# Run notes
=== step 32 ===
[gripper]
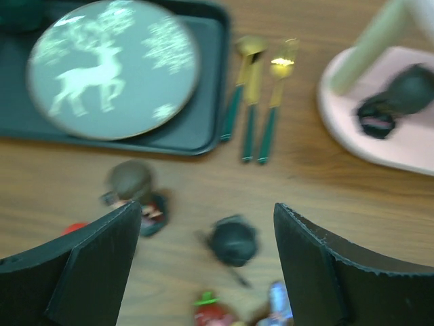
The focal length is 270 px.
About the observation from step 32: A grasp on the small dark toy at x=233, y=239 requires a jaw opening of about 4.5 cm.
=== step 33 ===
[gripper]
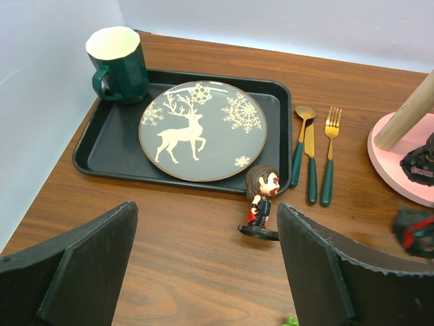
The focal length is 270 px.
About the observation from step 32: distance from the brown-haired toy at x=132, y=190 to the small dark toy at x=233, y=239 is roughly 9.7 cm
